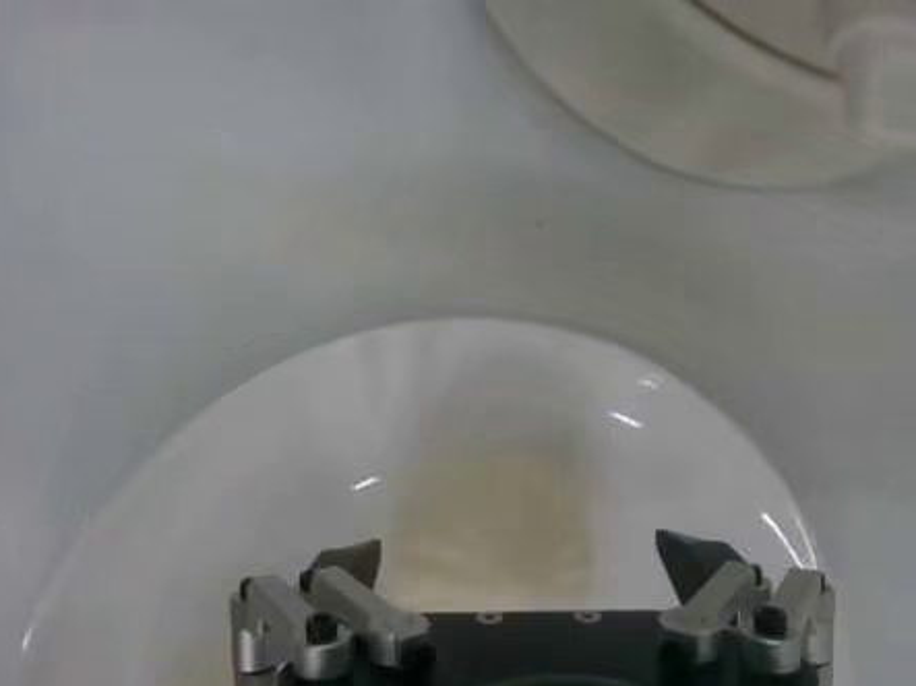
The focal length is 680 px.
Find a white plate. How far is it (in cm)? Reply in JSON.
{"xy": [493, 443], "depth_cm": 26.3}
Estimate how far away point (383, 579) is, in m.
0.256
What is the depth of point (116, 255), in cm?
24.9
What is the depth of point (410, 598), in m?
0.259
